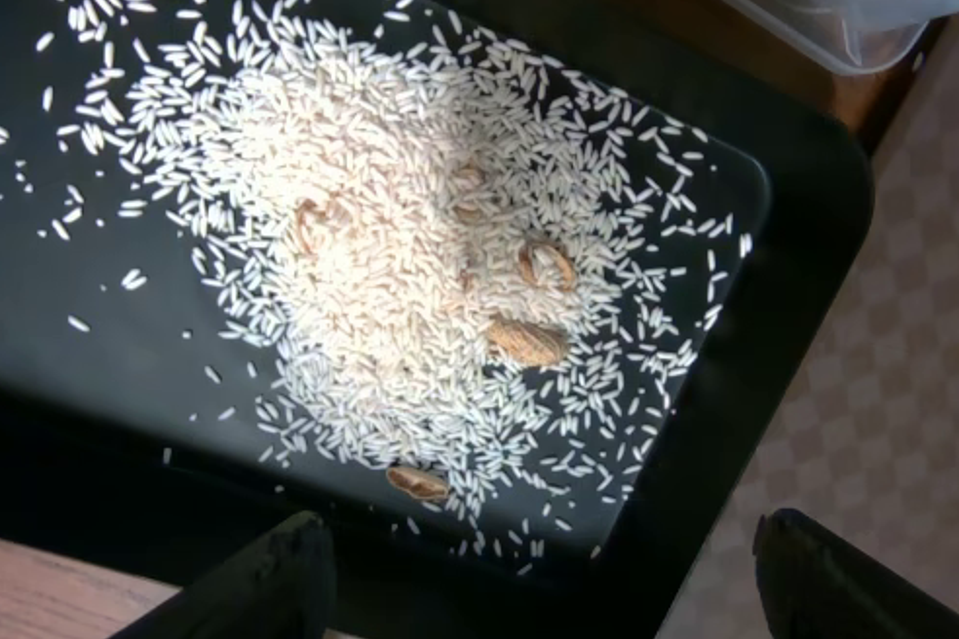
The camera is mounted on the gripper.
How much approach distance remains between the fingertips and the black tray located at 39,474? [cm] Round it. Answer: Close to 7 cm.
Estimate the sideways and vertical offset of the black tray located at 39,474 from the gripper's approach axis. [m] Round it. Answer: Go 0.15 m left and 0.05 m down.
